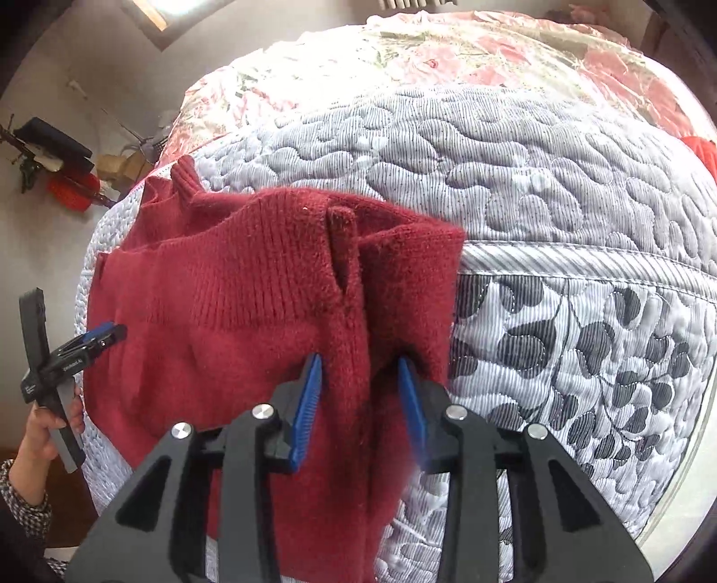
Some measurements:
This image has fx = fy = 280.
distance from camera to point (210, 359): 0.138 metres.
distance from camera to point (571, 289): 0.095 metres.
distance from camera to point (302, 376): 0.098 metres.
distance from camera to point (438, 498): 0.116 metres.
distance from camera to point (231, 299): 0.138 metres.
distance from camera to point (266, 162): 0.166 metres.
